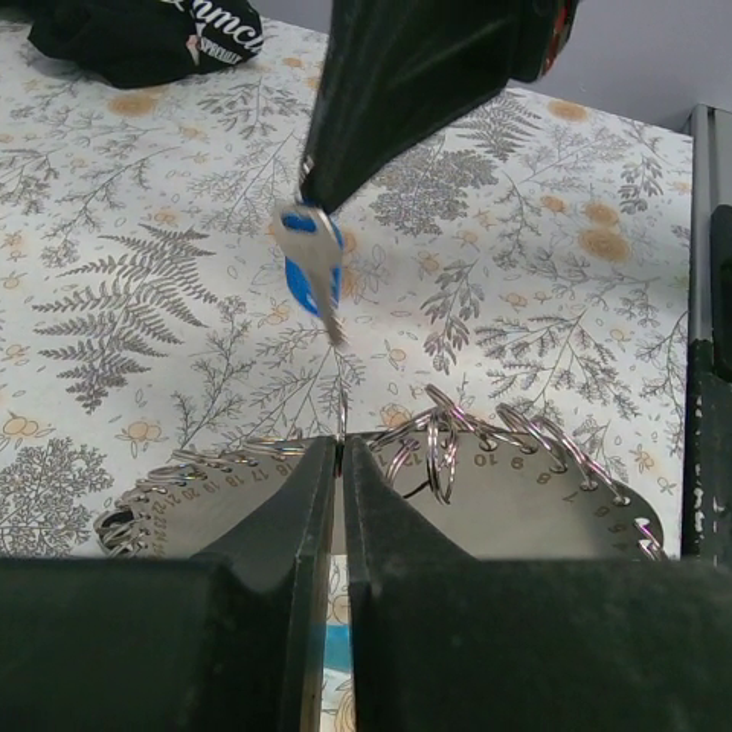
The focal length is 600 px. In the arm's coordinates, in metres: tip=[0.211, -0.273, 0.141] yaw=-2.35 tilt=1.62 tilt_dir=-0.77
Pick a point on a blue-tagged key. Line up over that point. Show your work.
Blue-tagged key: pixel (308, 237)
Spot straight below the gripper: (307, 630)
Gap right in the picture ≈ -0.011 m
Gap up in the picture ≈ 0.059 m
Picture right, in the arm's axes = (cos(yaw), sin(yaw)) = (cos(-2.35), sin(-2.35)) = (-0.703, -0.711)
Picture up, in the arm's axes = (-sin(yaw), cos(yaw)) = (0.711, -0.703)
Move = gap right × picture right + gap up × picture up = -0.011 × (-0.703, -0.711) + 0.059 × (0.711, -0.703) = (0.050, -0.034) m
Goal = tip + move = (0.211, -0.273) + (0.050, -0.034) = (0.261, -0.307) m
Distance to move = √(0.050² + (-0.034)²) = 0.060 m
Lined up already (within 0.02 m)? 0.060 ≥ 0.02, so no
